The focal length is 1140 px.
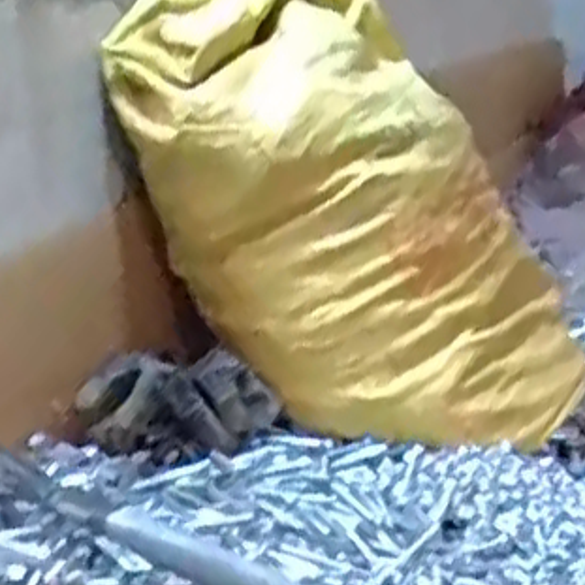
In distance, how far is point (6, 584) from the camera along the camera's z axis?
0.538 meters

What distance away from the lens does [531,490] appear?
2.642 feet

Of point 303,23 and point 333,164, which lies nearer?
point 333,164

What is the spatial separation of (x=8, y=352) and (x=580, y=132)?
2.063 meters

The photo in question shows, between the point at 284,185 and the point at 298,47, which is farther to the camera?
the point at 298,47

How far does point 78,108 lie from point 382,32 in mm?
295

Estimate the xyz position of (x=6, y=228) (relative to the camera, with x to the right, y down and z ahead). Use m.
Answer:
(-0.193, -0.043, 0.779)

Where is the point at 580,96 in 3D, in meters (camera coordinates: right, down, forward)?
(0.722, -0.490, 2.870)

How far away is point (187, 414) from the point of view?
854 mm

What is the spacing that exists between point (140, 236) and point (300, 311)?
5.98 inches

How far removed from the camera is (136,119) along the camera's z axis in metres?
0.875

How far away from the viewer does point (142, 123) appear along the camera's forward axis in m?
0.871

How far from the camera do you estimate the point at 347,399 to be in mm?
881

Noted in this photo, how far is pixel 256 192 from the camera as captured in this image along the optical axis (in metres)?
0.847

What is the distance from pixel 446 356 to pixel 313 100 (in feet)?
0.708

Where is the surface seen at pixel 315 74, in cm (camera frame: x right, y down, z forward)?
(1.7, -16.3, 86.5)

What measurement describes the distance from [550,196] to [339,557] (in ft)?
5.153

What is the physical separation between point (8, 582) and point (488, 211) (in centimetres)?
53.2

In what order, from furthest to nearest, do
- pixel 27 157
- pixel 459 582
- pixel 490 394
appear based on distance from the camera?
pixel 490 394 > pixel 27 157 > pixel 459 582

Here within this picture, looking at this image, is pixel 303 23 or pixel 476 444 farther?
pixel 303 23

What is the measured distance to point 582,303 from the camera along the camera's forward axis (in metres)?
1.303

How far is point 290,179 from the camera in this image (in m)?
0.839

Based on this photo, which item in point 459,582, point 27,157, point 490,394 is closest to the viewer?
point 459,582
